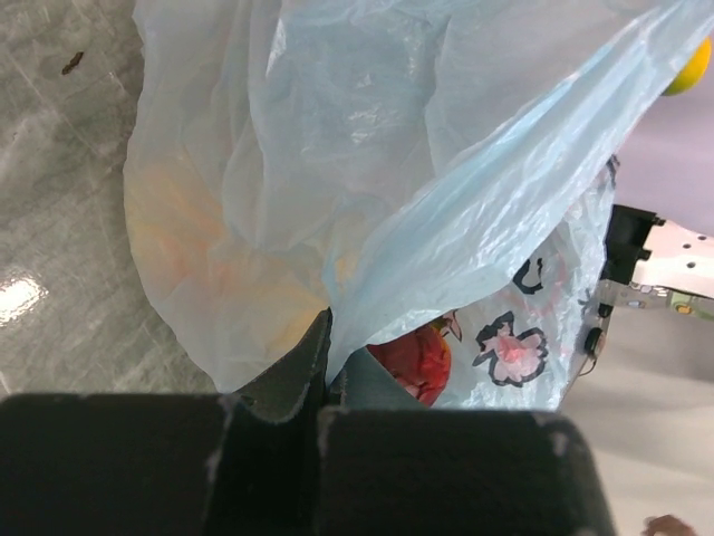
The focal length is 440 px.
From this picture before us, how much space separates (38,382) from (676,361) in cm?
116.4

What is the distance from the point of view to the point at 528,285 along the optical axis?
0.747ft

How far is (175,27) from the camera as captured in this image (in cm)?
22.2

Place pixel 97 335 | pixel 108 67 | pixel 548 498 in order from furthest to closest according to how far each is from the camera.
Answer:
pixel 97 335 → pixel 108 67 → pixel 548 498

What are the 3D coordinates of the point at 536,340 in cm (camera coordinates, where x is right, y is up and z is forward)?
(9.2, -3.5, 22.3)

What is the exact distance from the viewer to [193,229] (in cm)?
23.1

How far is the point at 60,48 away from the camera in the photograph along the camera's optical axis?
0.207 m

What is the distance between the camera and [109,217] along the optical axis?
24.0cm

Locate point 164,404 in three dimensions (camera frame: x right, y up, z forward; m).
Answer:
(-0.015, -0.010, 0.034)

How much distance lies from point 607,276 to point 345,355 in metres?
0.505

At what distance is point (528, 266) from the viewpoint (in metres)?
0.229

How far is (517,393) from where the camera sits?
0.222 metres

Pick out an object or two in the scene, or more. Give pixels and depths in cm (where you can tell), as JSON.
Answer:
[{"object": "film", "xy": [446, 213]}, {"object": "red fruit", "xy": [412, 362], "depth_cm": 21.3}]

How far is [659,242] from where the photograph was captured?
470 mm

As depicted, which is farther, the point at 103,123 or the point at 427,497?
the point at 103,123

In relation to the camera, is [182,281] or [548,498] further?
[182,281]

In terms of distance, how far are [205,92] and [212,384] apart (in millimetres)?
196

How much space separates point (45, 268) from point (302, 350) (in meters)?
0.190
